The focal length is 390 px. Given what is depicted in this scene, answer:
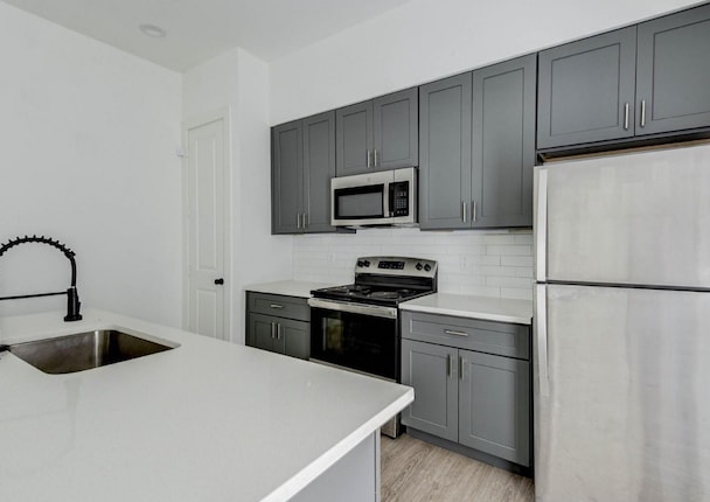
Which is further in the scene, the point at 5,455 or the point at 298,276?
the point at 298,276

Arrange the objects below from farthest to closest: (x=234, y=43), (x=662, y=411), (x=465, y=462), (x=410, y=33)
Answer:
(x=234, y=43) > (x=410, y=33) > (x=465, y=462) > (x=662, y=411)

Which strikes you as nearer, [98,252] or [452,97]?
[452,97]

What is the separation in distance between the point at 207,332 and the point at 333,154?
198 cm

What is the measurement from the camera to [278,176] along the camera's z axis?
355 cm

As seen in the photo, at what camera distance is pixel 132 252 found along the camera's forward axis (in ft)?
11.2

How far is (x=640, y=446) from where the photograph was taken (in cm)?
156

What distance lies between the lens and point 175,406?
0.95 m

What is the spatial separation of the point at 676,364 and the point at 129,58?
13.9ft

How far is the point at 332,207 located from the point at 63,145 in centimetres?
209

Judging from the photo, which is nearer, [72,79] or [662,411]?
[662,411]

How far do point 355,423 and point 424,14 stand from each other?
2.70 metres

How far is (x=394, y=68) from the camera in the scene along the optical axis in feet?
9.12

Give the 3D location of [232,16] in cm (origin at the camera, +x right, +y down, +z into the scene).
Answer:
(-89, -171, 286)

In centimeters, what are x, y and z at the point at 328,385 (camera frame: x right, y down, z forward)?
(-7, 38, 108)

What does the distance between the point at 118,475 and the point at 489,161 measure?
7.50ft

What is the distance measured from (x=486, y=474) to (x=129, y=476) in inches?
80.3

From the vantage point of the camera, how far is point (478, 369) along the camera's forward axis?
2.18 meters

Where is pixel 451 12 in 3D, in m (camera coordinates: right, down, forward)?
(0.62, -1.54, 2.52)

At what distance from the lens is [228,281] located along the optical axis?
132 inches

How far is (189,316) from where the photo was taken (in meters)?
3.71

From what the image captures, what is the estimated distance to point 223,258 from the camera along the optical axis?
11.2ft

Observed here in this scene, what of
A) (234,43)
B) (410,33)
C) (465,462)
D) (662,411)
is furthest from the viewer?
(234,43)
